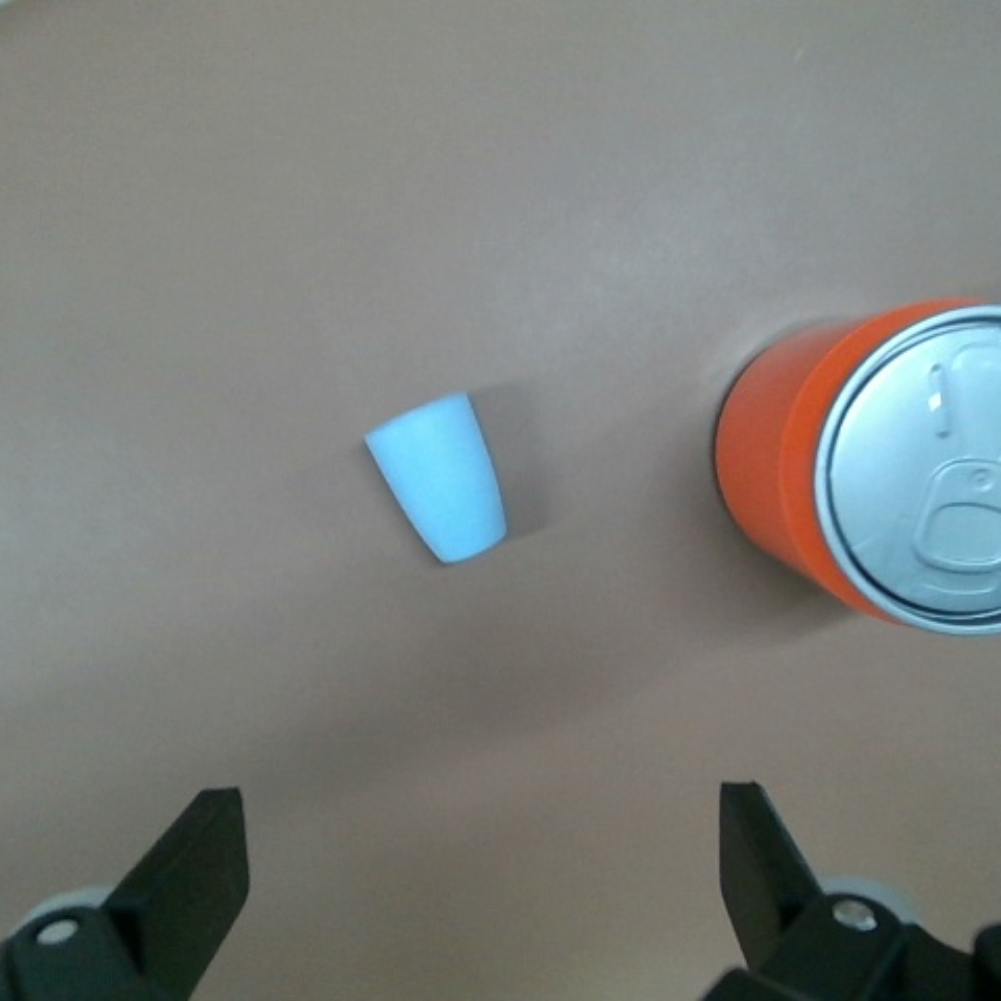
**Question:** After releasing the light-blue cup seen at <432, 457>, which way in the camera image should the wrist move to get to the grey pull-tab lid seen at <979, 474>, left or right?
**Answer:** right

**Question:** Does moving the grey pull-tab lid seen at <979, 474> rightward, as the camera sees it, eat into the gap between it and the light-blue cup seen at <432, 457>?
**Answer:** no

